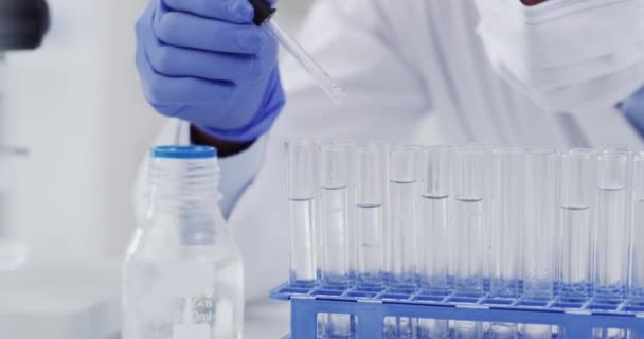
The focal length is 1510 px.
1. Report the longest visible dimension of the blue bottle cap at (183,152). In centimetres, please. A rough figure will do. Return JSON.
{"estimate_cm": 4}
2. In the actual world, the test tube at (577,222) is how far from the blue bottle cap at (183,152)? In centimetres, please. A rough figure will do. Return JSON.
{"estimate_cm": 23}
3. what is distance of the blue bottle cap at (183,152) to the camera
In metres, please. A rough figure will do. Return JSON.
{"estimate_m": 0.87}
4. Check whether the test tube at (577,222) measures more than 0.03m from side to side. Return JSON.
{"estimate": false}
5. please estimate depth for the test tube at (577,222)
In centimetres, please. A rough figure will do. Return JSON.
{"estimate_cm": 88}
